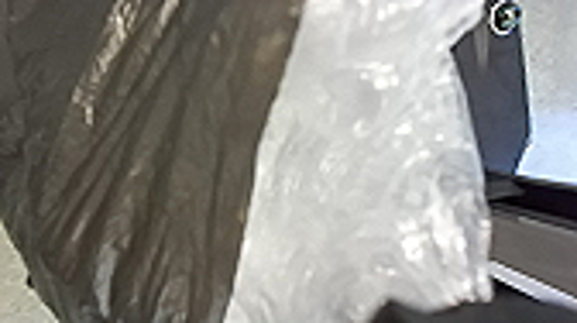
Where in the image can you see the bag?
[156,173]

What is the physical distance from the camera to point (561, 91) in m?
1.175

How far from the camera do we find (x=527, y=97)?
0.566 meters

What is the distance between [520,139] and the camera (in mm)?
545

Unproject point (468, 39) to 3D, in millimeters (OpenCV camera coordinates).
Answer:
(284, -192, 489)

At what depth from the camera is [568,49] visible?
1.157 m

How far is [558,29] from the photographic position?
44.56 inches

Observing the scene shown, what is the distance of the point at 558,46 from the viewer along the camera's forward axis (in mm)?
1142

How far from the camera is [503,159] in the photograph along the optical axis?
1.728 ft

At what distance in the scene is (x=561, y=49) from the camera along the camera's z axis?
45.19 inches

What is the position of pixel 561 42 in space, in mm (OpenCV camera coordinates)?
(1005, -437, 1144)
